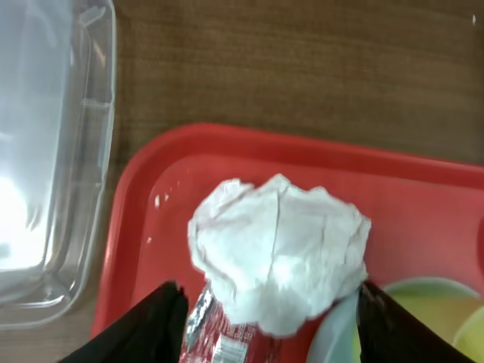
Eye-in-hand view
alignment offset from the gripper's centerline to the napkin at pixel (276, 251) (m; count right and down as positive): [0.003, 0.030]
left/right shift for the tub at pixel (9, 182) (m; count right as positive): -0.137
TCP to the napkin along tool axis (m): 0.060
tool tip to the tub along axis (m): 0.082
